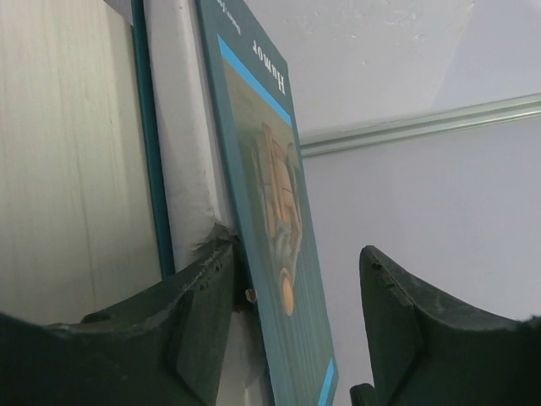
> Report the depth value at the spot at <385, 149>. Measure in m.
0.654
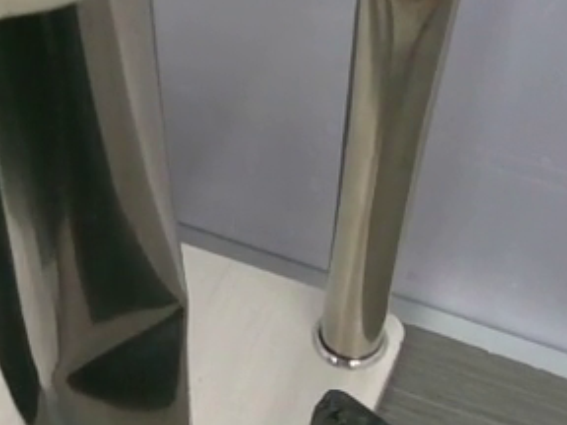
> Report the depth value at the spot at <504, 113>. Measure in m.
0.381
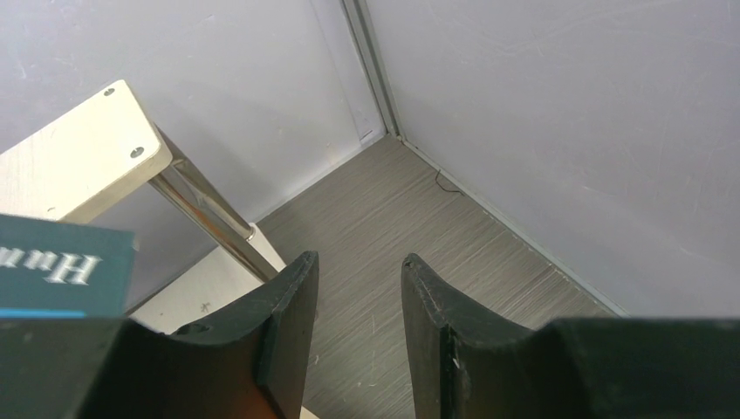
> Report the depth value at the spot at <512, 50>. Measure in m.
0.377
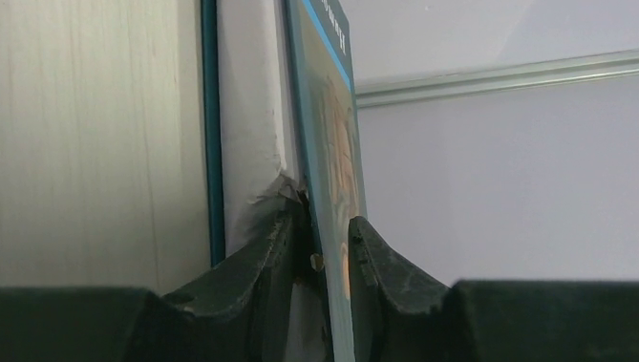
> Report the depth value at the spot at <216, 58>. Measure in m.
0.153
